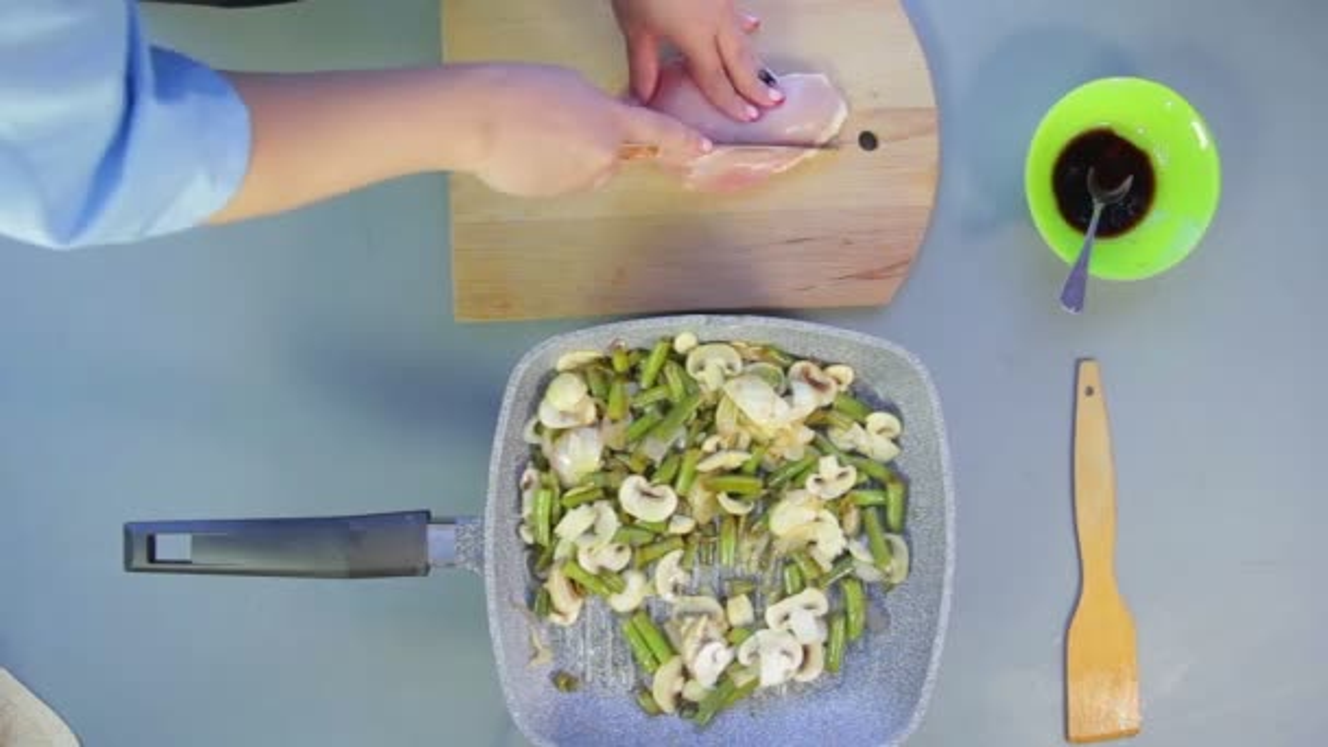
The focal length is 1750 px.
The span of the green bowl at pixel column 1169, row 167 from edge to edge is 0.130 meters.
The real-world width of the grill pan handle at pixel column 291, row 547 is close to 0.031 meters.
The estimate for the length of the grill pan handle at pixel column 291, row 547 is 0.196 meters.
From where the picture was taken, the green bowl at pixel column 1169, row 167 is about 1.136 meters away.
